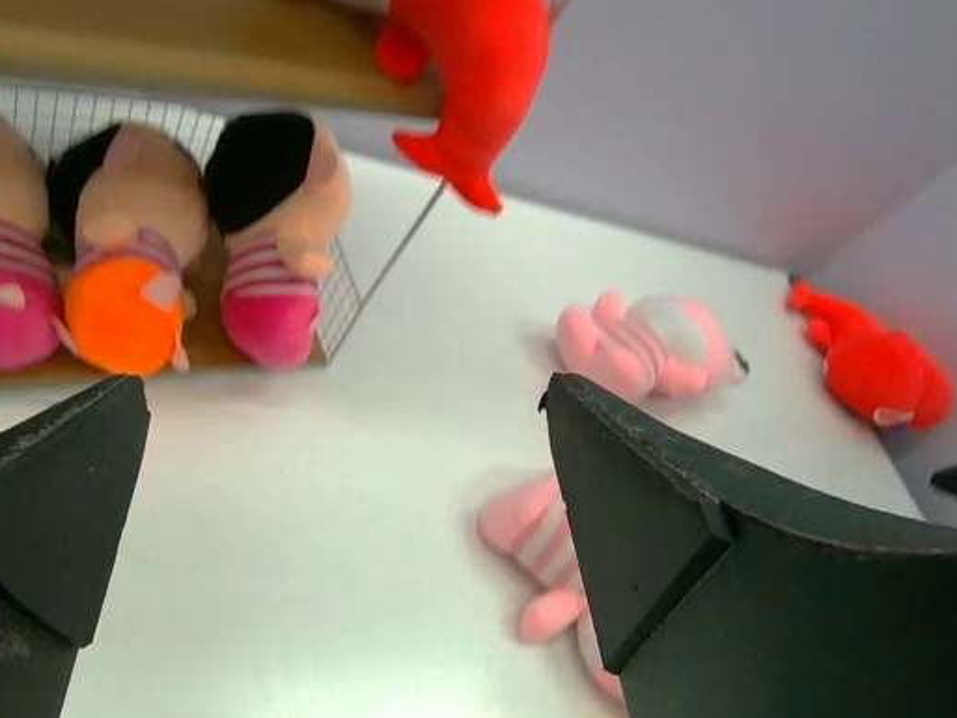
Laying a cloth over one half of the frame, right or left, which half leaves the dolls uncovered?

right

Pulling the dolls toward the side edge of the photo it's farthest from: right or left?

right

